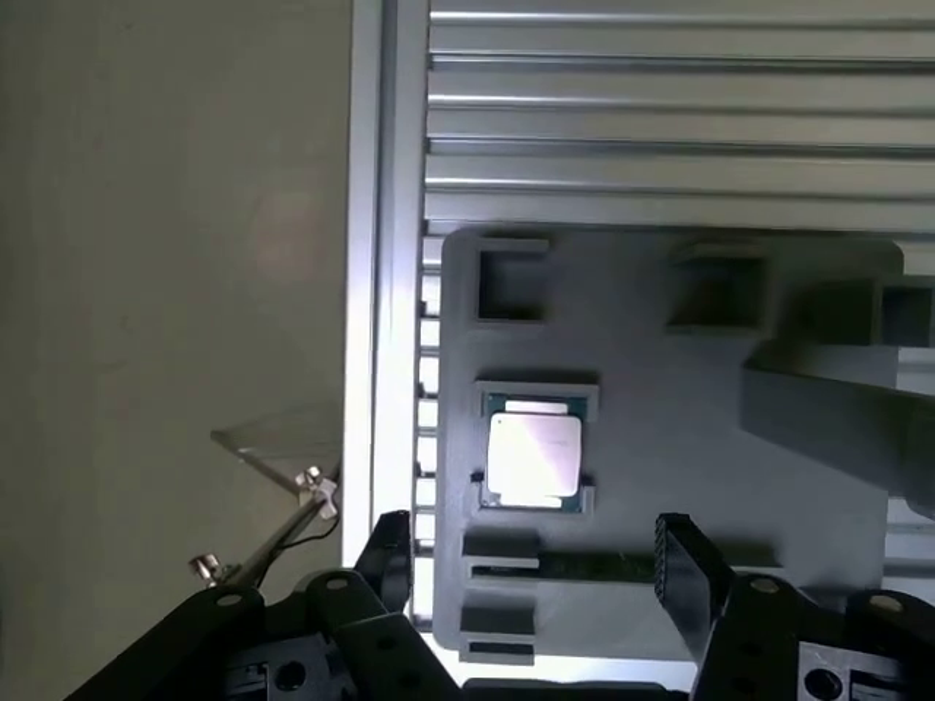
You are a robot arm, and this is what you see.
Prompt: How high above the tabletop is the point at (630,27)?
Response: Approximately 0.0 inches.

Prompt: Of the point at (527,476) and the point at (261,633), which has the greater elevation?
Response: The point at (261,633).

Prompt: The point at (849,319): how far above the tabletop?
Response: Approximately 1.2 inches.

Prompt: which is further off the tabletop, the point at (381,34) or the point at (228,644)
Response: The point at (228,644).

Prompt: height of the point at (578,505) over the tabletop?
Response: Approximately 0.7 inches.

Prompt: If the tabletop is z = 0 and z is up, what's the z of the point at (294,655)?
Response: Approximately 7.5 inches.

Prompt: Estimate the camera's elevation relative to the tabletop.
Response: Approximately 11.1 inches.

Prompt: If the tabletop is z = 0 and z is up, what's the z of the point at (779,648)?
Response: Approximately 7.9 inches.

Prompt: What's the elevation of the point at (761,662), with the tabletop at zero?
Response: Approximately 8.0 inches.

